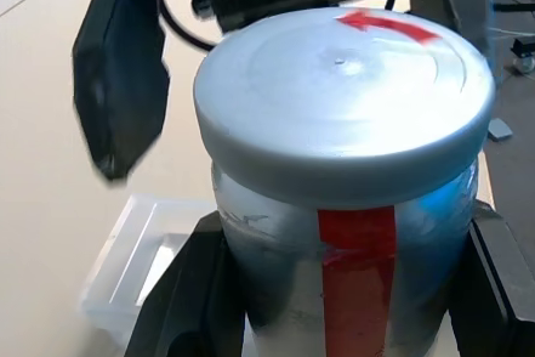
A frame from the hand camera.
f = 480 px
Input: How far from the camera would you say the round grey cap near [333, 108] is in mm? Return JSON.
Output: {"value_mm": 78}
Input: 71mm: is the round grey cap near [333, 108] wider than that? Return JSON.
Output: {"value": false}
